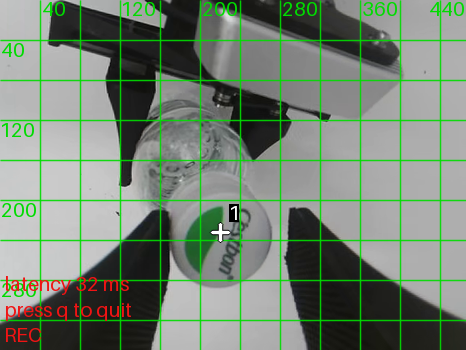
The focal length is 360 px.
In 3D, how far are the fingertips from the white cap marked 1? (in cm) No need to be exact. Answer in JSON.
{"answer_cm": 2}
